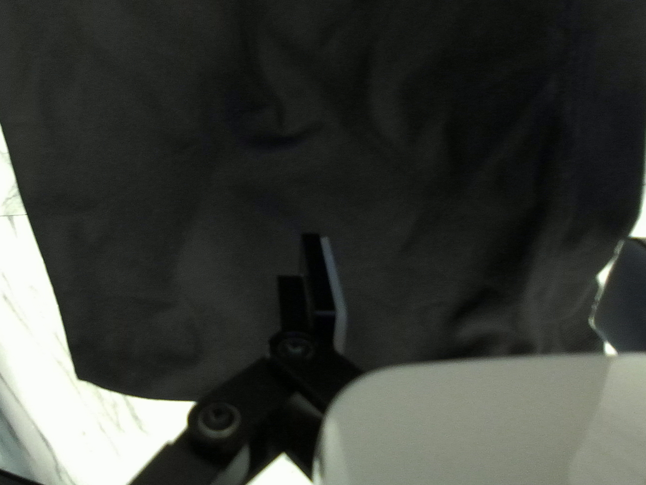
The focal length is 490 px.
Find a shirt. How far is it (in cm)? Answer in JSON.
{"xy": [384, 163], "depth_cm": 22.0}
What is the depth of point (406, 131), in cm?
21.1
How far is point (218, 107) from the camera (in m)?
0.253
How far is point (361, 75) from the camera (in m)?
0.212
